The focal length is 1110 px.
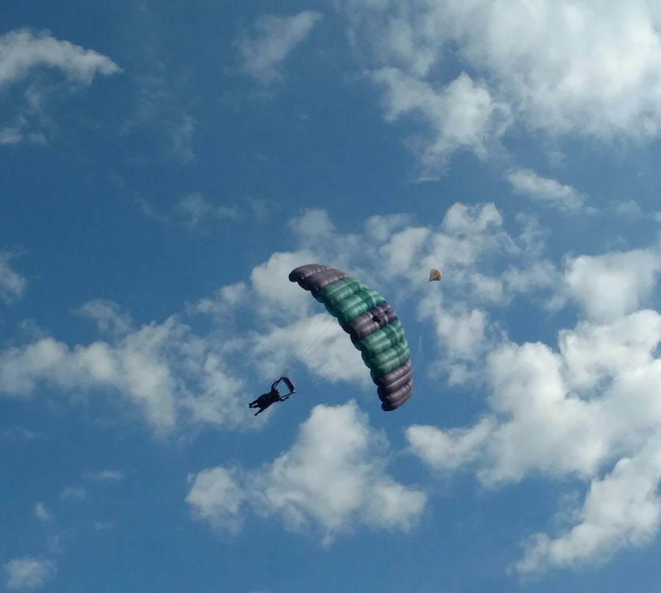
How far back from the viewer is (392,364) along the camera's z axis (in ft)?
223

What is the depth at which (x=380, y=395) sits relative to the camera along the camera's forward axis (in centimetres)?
6775

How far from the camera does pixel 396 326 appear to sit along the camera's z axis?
228 feet

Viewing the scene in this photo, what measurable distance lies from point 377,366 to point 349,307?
398cm

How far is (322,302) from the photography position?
68.1 metres

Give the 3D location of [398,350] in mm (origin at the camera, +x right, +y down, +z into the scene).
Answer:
(4221, 3354, 68812)

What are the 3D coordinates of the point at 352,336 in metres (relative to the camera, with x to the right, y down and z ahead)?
(1.35, 2.41, 66.81)

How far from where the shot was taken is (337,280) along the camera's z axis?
69.1m

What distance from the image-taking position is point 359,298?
226ft

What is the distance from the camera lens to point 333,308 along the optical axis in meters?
67.5

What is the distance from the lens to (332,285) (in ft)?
224

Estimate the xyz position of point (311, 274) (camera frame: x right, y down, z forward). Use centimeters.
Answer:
(-117, -140, 6900)

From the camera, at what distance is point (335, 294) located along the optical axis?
6781cm

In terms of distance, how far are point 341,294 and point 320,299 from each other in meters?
1.35
